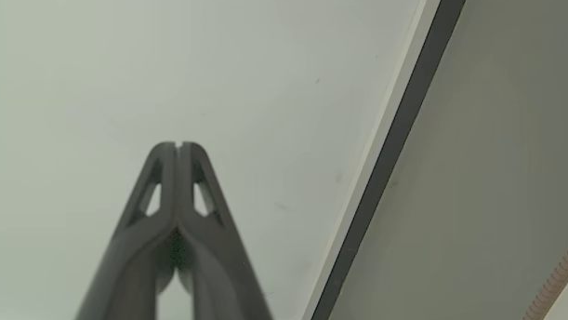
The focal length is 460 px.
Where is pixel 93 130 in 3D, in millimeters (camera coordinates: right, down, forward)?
(-321, -48, 726)

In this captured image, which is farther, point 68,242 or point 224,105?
point 68,242

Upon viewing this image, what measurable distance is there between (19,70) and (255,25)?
1.221ft

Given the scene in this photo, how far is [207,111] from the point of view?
76.0 centimetres

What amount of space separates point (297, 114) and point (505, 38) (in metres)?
0.32

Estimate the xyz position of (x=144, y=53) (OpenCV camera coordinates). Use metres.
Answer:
(-0.214, -0.165, 0.671)

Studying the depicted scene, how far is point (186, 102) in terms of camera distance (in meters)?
0.74

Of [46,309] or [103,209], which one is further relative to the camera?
[46,309]

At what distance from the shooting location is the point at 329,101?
2.662 ft

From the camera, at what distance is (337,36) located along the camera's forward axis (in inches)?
29.15

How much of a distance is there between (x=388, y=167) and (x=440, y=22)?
28.7cm

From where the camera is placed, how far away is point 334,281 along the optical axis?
1.10 m

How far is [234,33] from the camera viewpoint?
2.264ft

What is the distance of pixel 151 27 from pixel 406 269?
24.51 inches

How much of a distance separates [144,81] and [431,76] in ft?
1.58

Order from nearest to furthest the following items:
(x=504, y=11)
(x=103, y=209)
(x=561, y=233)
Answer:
(x=561, y=233) < (x=504, y=11) < (x=103, y=209)

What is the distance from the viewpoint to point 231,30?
0.69 metres

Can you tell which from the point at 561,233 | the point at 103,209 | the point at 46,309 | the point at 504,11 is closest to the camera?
the point at 561,233

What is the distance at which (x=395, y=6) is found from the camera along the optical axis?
28.94 inches

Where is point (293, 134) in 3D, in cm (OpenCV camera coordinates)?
(1.4, -4.7, 83.3)

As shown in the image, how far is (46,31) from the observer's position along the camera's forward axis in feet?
2.00

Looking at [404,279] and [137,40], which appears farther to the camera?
[404,279]

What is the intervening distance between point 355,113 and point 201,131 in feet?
0.90
